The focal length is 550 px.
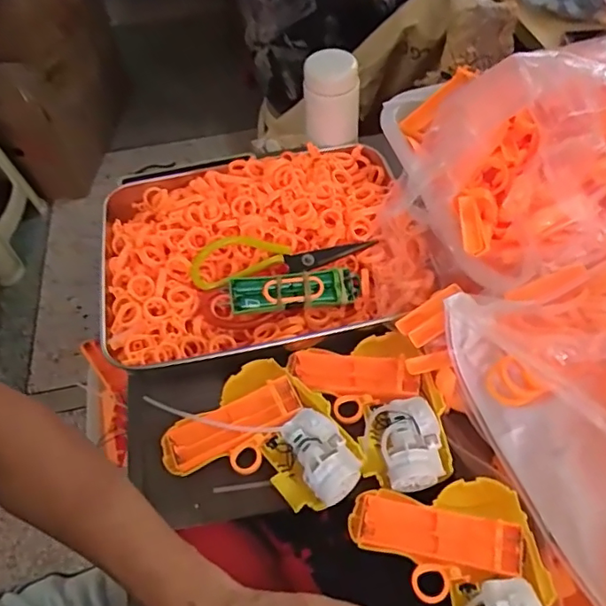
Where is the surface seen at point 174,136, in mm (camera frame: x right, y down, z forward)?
(-447, -576, 1891)

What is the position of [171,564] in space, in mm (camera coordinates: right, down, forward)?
(-87, 173, 361)

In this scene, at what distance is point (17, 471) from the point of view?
358mm

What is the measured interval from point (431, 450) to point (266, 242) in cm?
24.1

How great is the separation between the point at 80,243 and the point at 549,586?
150.3cm

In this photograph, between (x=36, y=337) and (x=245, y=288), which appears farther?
(x=36, y=337)

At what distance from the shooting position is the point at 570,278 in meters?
0.411

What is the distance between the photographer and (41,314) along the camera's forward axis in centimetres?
145.3

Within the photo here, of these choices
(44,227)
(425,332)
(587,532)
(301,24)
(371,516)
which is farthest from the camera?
(44,227)

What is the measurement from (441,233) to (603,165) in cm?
13.1

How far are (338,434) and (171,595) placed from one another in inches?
6.27

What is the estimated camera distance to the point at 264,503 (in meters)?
0.431

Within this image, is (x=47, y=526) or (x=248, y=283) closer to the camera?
(x=47, y=526)

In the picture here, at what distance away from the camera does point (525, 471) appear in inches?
15.45

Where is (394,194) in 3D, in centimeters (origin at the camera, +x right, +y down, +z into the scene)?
(8.7, -10.3, 51.6)

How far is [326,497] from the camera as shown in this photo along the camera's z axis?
398mm

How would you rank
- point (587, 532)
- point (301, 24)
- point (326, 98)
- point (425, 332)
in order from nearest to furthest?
point (587, 532)
point (425, 332)
point (326, 98)
point (301, 24)

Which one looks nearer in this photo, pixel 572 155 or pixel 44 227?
pixel 572 155

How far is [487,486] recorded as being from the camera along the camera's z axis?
400mm

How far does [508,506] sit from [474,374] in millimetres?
100

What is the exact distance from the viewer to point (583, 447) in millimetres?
370

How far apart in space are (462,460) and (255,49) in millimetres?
896

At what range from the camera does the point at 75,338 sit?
4.615 feet
